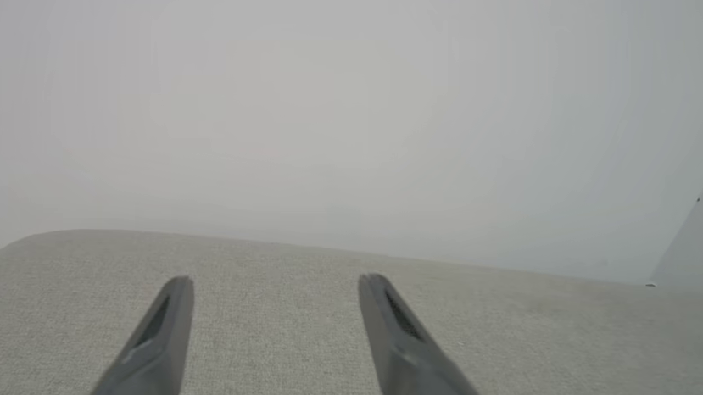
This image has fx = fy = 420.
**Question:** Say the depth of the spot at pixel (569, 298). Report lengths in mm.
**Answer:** 484

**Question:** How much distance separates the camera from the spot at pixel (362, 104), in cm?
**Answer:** 61.7

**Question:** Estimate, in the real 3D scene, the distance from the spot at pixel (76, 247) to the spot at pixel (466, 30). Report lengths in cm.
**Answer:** 57.0

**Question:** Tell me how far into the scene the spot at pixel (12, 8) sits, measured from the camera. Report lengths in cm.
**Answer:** 46.9

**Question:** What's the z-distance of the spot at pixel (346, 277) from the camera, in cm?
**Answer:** 43.2

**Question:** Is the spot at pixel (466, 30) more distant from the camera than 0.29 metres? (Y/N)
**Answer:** Y

